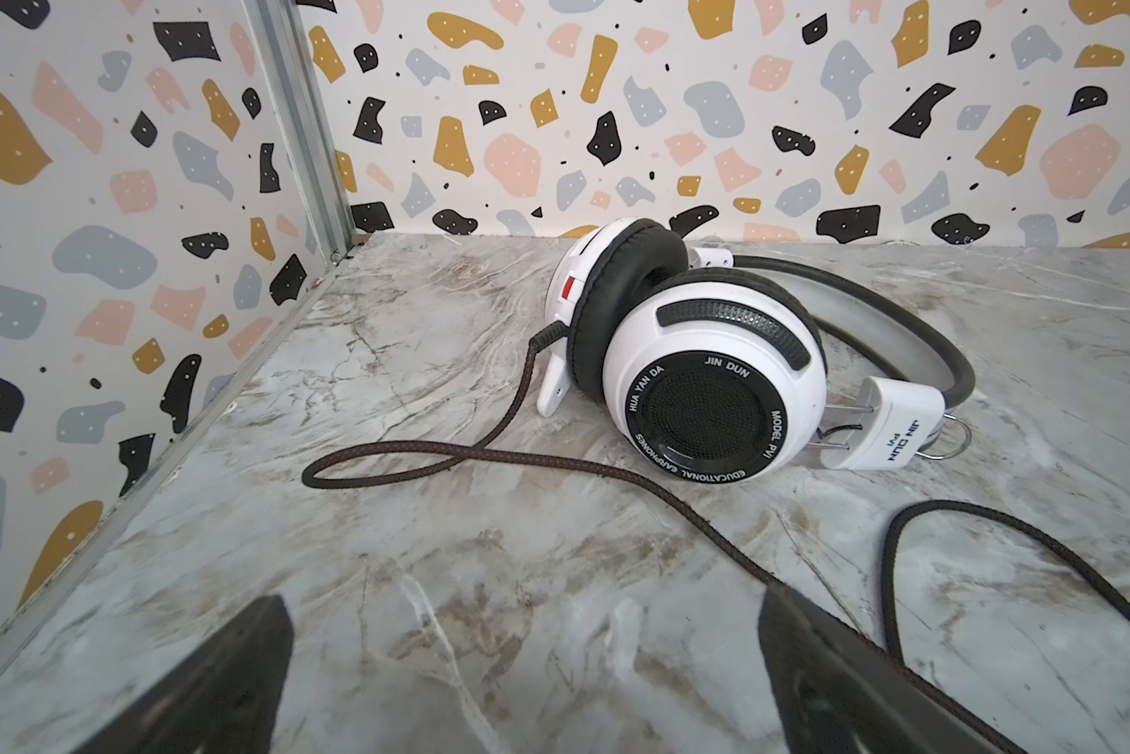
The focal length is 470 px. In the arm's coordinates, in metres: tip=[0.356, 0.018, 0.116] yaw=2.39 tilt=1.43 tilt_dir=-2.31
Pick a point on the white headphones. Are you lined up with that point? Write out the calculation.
White headphones: pixel (694, 343)
Where the gripper would land if lowered vertically: below the picture
Offset right in the picture ≈ 0.070 m
Offset up in the picture ≈ 0.114 m
Picture right, in the arm's axes = (cos(yaw), sin(yaw)) = (cos(2.39), sin(2.39)) = (-0.731, 0.683)
Picture up, in the arm's axes = (-sin(yaw), cos(yaw)) = (-0.683, -0.731)
Move = offset right × picture right + offset up × picture up = 0.070 × (-0.731, 0.683) + 0.114 × (-0.683, -0.731) = (-0.129, -0.036) m
Target = tip + move = (0.356, 0.018) + (-0.129, -0.036) = (0.227, -0.018) m
Length of the move = √((-0.129)² + (-0.036)²) = 0.134 m
Lined up (within 0.02 m)? 0.134 ≥ 0.02, so no
